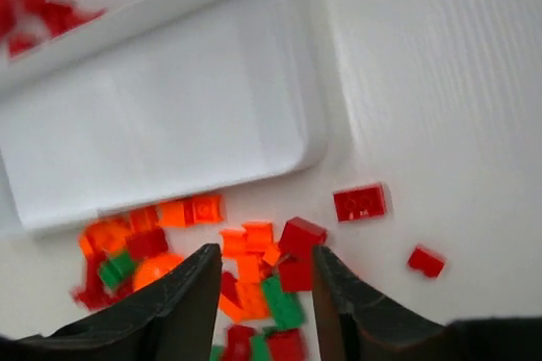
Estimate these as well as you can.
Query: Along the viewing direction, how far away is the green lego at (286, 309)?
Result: 232 millimeters
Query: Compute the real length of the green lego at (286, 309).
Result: 33 millimeters
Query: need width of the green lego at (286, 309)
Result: 17 millimeters
